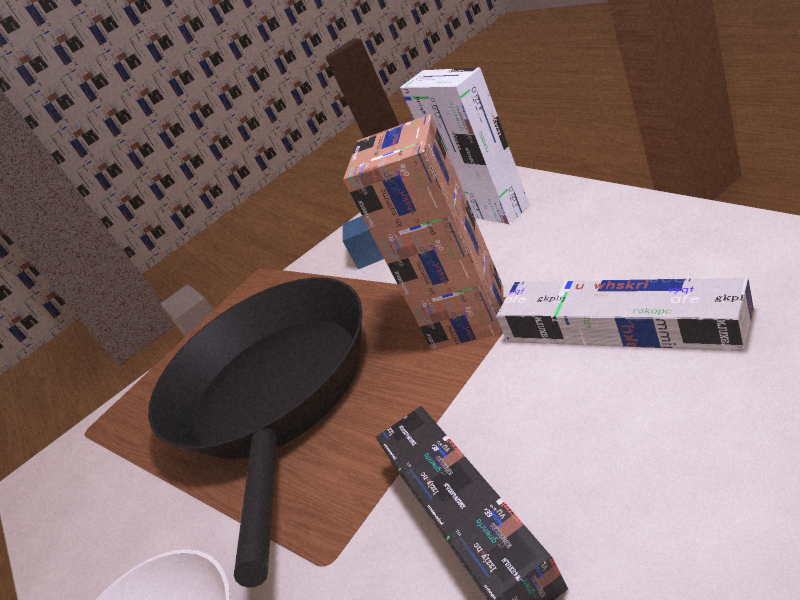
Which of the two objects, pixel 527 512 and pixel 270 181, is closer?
pixel 527 512

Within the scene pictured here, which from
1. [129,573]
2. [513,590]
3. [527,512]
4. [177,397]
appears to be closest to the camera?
[513,590]

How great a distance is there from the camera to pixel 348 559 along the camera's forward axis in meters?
0.526

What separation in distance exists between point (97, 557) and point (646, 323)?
0.518m

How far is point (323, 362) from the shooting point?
729 millimetres

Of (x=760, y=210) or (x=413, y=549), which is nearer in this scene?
(x=413, y=549)

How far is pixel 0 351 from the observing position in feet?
10.572

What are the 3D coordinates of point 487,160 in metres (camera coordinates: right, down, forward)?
(0.093, -0.148, 0.756)

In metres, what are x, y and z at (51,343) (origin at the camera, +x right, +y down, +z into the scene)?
(-1.607, 0.201, 3.294)

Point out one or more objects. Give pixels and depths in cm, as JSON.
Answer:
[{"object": "box", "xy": [470, 513], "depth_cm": 46.7}, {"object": "pan", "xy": [257, 387], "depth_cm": 74.3}]

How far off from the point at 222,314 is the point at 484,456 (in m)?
0.388

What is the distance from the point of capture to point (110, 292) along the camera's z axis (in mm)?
2738

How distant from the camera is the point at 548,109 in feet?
10.068

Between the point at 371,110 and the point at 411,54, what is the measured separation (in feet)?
7.558

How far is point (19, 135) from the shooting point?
7.975 feet

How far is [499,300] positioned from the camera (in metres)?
0.674

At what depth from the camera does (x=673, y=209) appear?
27.44 inches

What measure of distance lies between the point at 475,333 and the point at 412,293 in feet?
0.236
